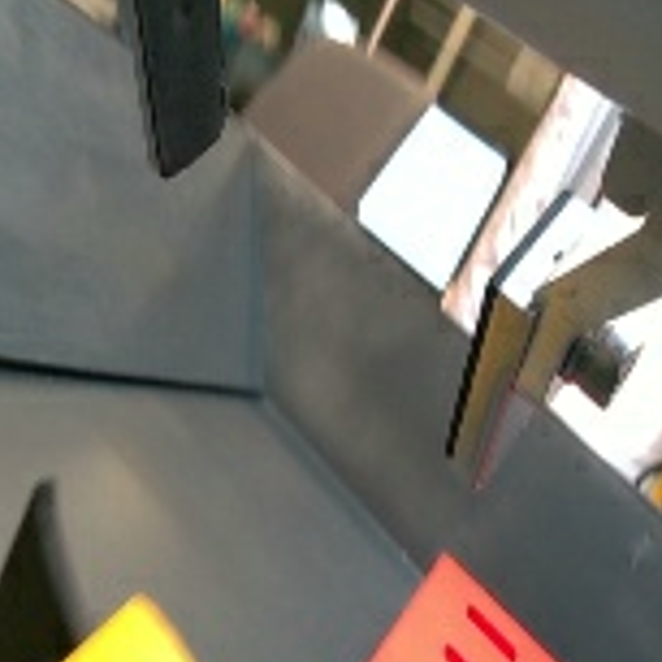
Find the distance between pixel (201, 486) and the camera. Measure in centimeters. 44 cm
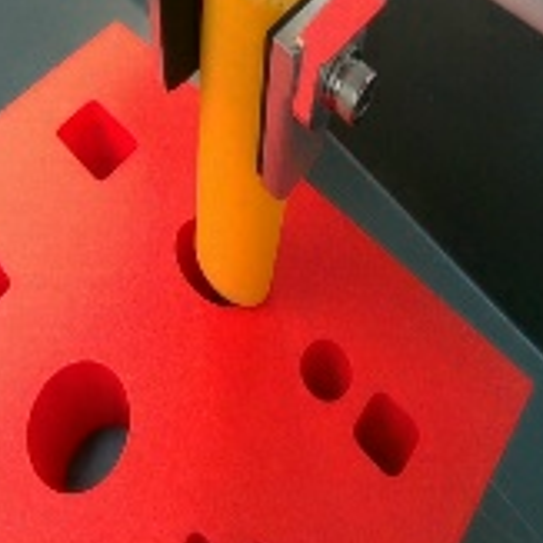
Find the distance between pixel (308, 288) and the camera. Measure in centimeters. 21 cm
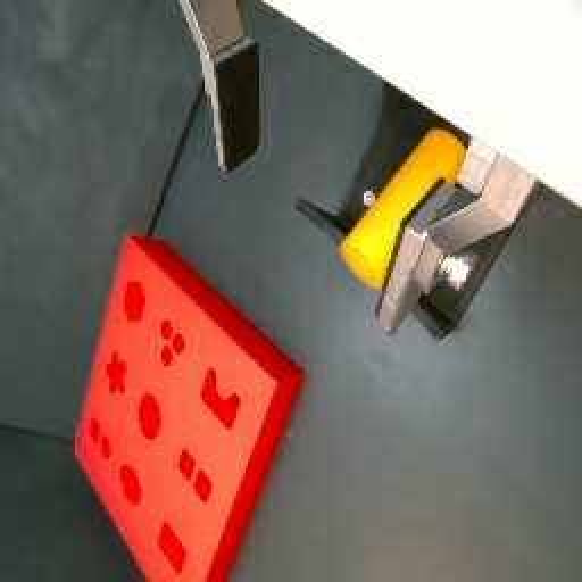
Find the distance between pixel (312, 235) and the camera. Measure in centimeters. 34 cm
